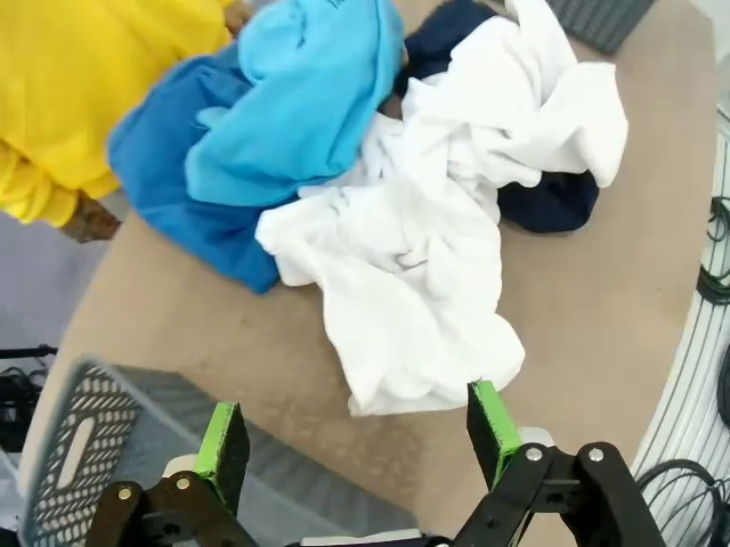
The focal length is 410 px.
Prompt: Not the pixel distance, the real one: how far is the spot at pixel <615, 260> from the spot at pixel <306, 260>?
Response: 30.6 cm.

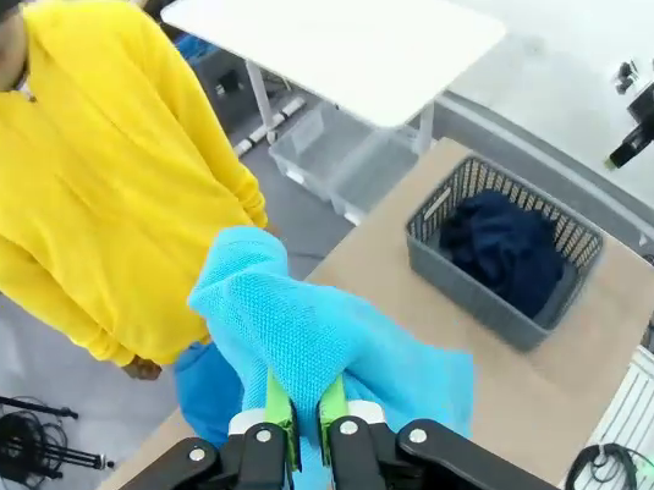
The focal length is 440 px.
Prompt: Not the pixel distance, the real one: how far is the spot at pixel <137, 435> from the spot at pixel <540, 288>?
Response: 162.0 cm.

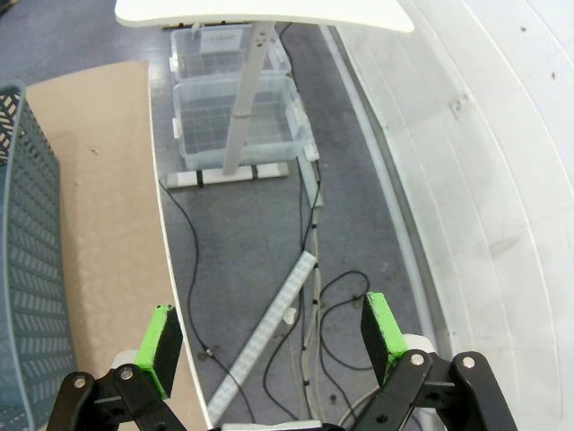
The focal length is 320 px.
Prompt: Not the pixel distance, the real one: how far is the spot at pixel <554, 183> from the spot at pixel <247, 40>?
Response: 149.9 cm.

